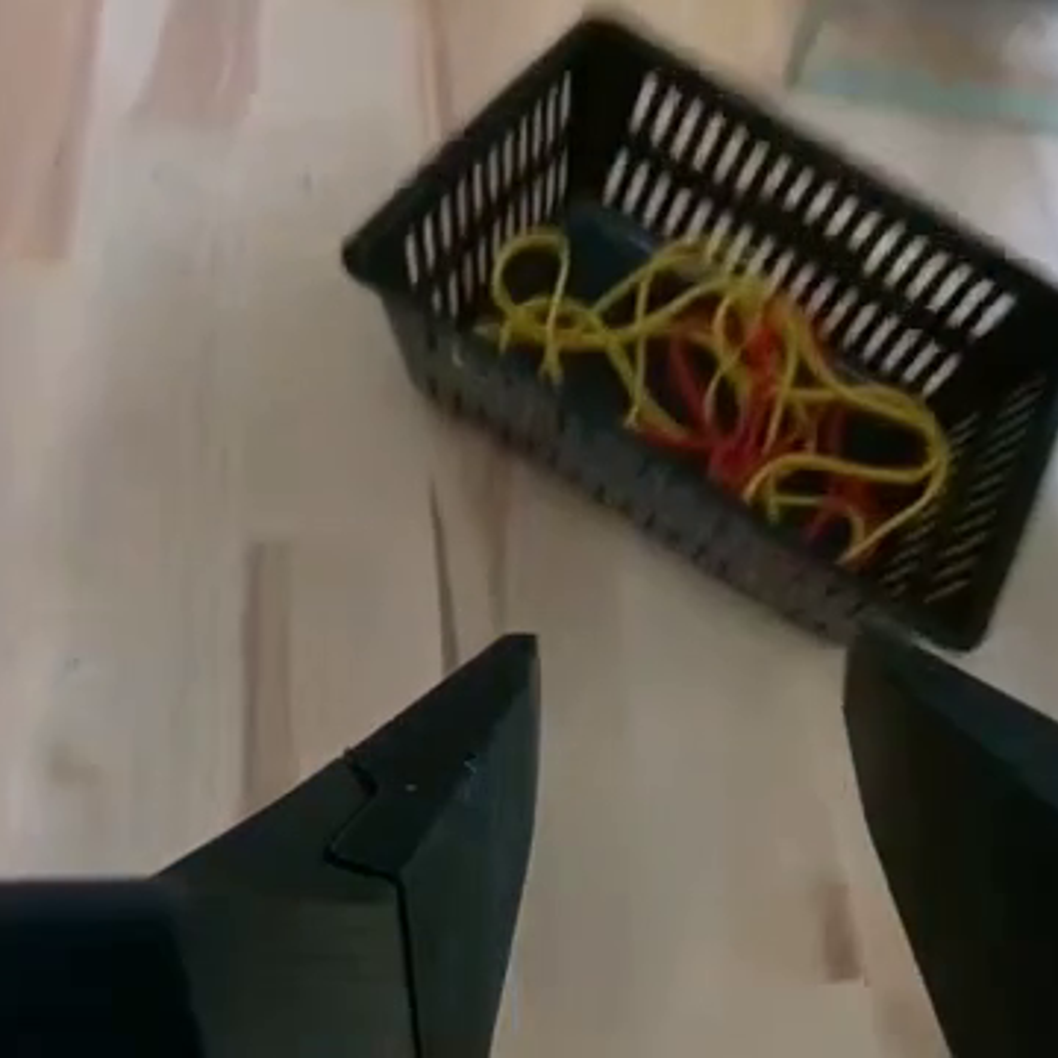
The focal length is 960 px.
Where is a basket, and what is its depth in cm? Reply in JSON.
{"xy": [612, 136], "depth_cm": 26.7}
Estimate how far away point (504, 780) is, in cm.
8.2
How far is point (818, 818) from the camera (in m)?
0.228
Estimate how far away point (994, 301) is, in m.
0.254
